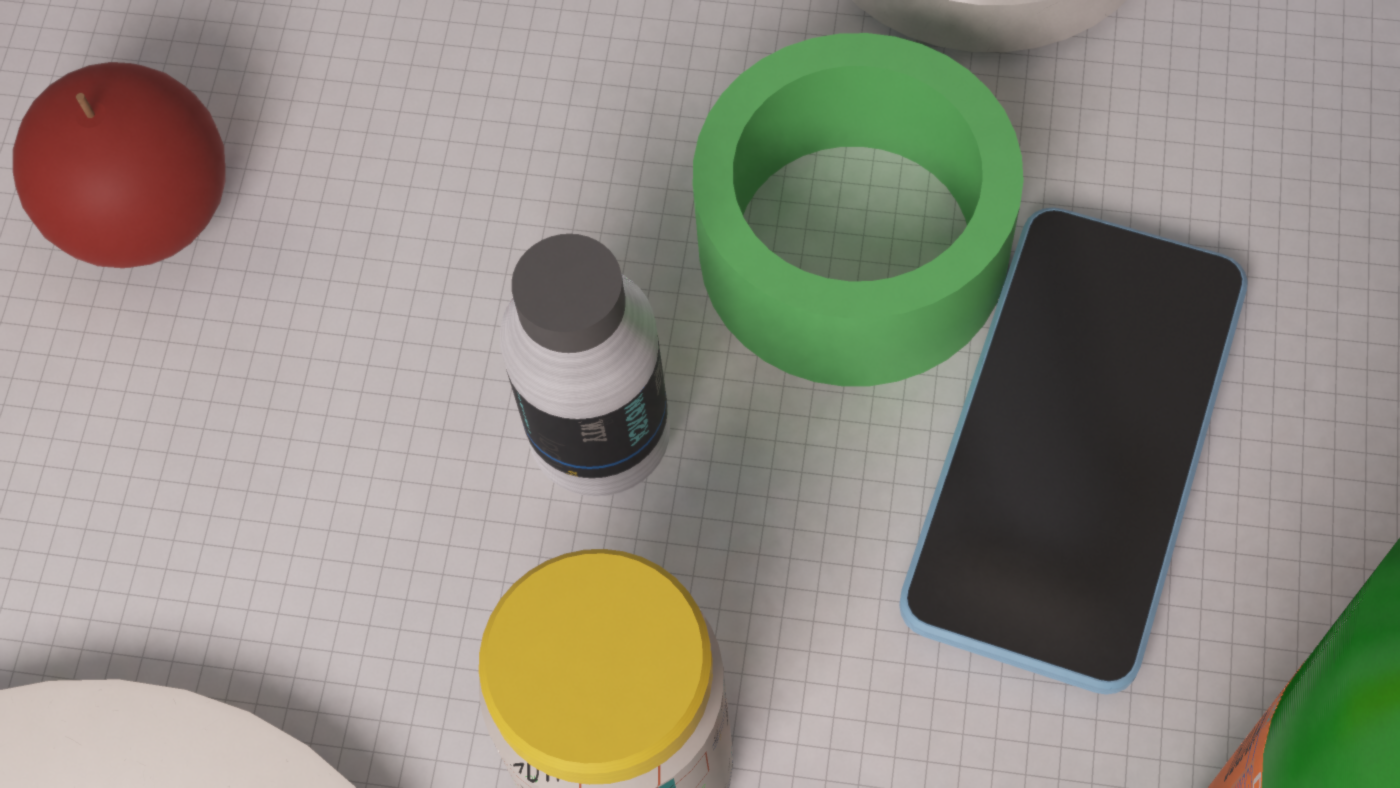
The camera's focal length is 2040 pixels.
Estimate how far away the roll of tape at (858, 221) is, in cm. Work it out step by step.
Physical size ≈ 11.1 cm
Edges: (858, 33), (858, 385)
Size in the image = 385 - 33 = 352 px
Distance from the camera = focal length · physical size / size in the image = 2040 · 11.1 / 352 = 64.3 cm
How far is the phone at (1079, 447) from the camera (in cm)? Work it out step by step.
Physical size ≈ 7.2 cm
Edges: (962, 409), (1191, 484)
Size in the image = √((1191 - 962)² + (484 - 409)²) = 241 px
Distance from the camera = focal length · physical size / size in the image = 2040 · 7.2 / 241 = 60.9 cm
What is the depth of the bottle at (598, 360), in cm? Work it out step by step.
Physical size ≈ 4.3 cm
Edges: (510, 383), (658, 346)
Size in the image = √((658 - 510)² + (383 - 346)²) = 153 px
Distance from the camera = focal length · physical size / size in the image = 2040 · 4.3 / 153 = 57.3 cm
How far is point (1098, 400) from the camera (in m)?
0.628
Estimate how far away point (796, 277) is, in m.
0.606
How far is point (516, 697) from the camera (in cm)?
49.5
